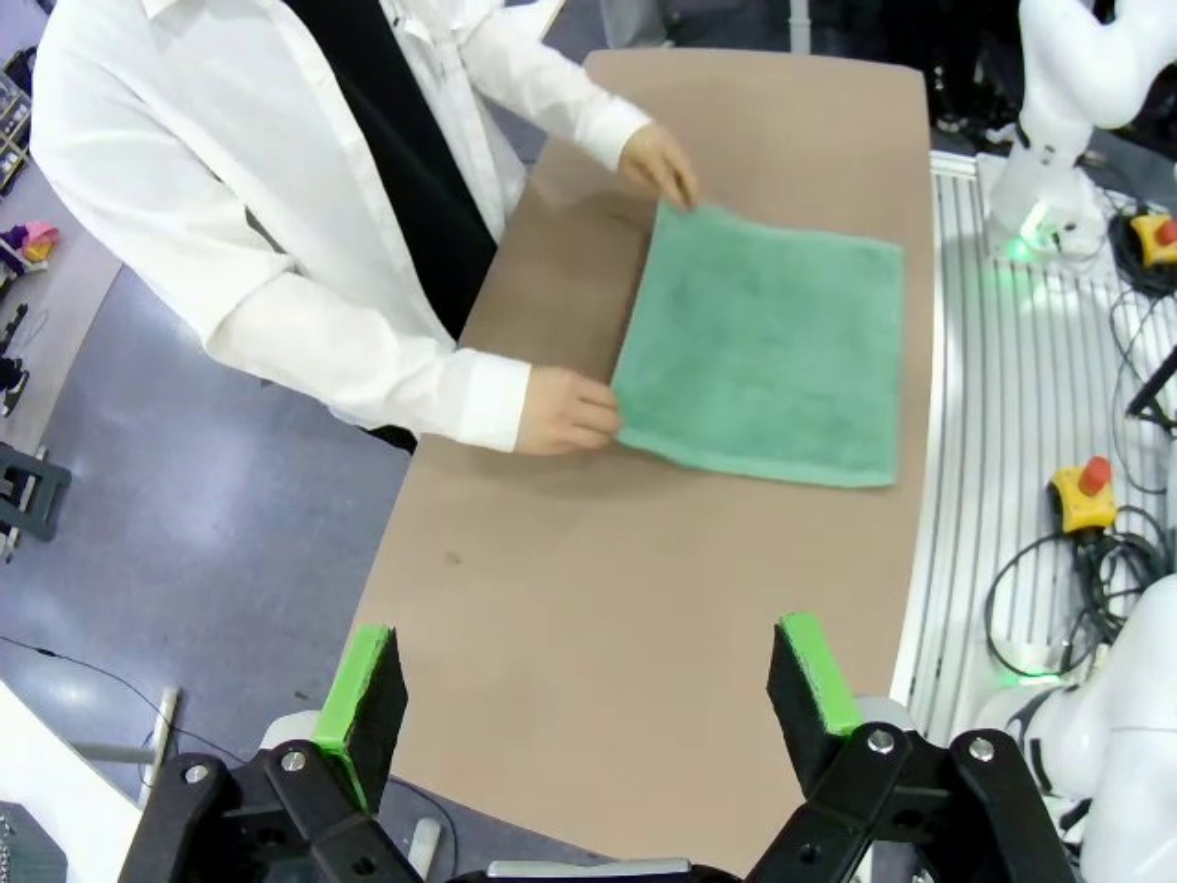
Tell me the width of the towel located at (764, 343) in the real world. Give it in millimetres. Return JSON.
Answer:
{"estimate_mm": 331}
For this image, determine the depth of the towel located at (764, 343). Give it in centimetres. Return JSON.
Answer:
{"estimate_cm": 76.8}
